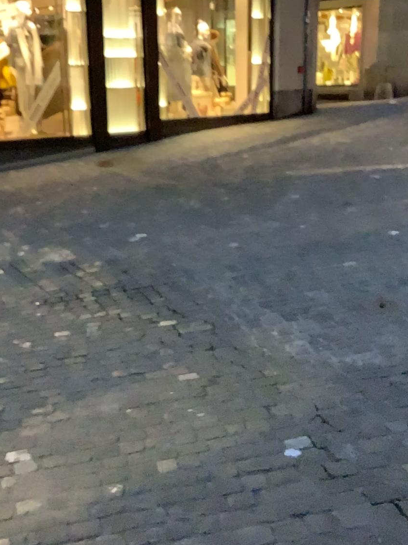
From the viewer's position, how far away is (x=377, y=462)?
266cm

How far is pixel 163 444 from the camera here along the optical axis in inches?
116

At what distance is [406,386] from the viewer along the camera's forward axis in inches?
129

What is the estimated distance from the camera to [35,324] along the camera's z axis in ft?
15.2

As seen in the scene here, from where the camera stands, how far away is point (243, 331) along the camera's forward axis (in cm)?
415

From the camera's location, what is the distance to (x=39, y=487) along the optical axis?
8.79ft

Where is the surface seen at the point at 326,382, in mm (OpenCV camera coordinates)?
(534, 480, 3396)

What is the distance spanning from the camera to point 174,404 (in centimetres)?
333

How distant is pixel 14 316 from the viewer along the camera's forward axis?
15.8 feet

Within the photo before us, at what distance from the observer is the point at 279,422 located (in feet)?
10.0
